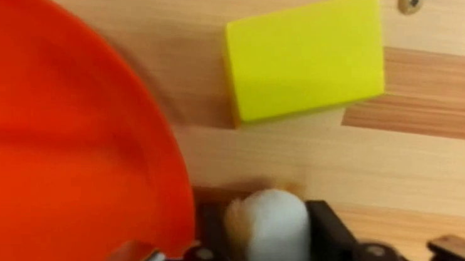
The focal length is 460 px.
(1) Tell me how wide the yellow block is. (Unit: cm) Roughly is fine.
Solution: Approx. 3 cm.
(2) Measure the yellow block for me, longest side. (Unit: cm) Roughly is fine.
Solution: Approx. 4 cm.
